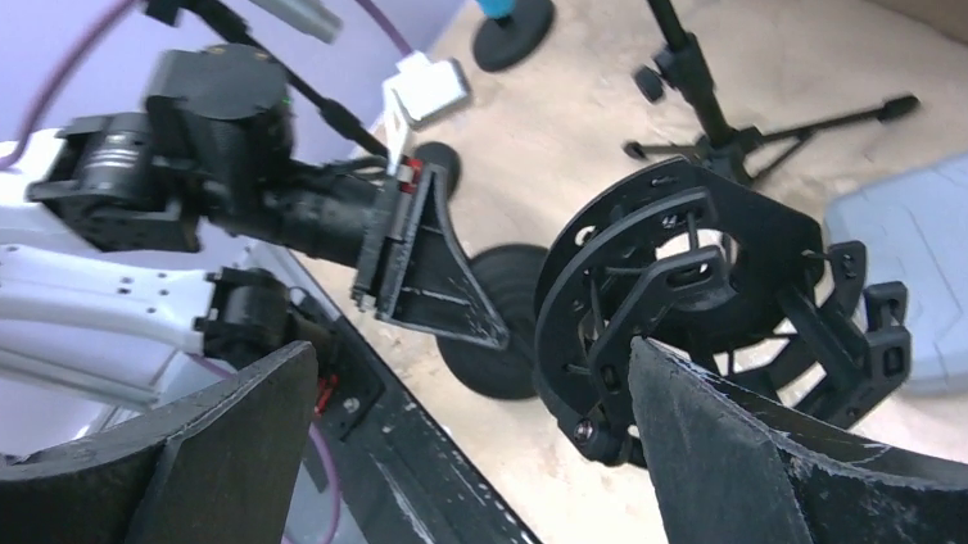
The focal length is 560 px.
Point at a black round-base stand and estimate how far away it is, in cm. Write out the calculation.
Position in the image: (510, 36)
Edges: (476, 61), (553, 3)
Span in pixels = √((553 − 476)² + (61 − 3)²) = 96 px
Actual span ≈ 10.6 cm
Distance = focal length × actual span / span in pixels = 560 × 10.6 / 96 = 61.8 cm
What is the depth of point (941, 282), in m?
0.275
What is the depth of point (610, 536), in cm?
36.4
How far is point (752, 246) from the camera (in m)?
0.184
